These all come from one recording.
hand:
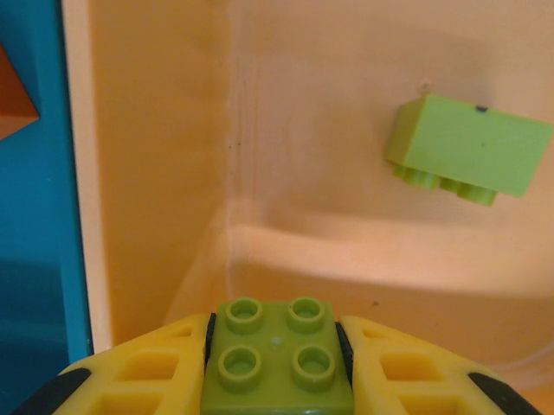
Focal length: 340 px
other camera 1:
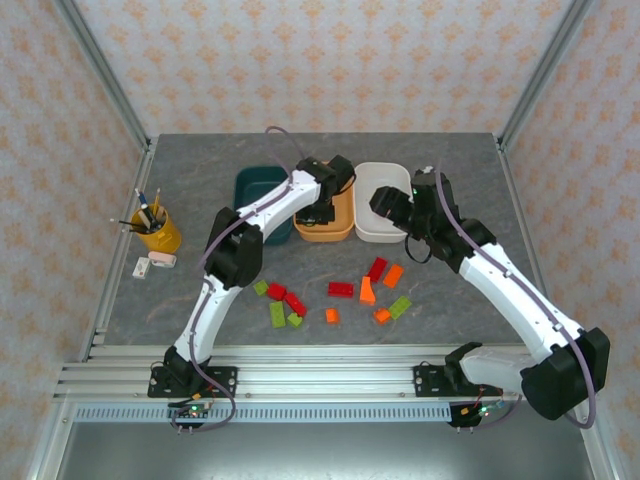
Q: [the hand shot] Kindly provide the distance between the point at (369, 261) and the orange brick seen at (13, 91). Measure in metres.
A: About 0.155 m
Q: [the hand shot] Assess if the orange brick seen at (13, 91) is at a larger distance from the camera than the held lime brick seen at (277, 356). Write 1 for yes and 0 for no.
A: 1
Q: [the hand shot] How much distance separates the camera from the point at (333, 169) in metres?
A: About 0.124 m
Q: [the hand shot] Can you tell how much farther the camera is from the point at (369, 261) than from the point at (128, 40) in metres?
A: About 0.053 m
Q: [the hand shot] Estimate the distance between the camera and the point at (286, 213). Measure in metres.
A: About 0.130 m
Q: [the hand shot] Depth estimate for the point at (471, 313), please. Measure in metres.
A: About 0.126 m
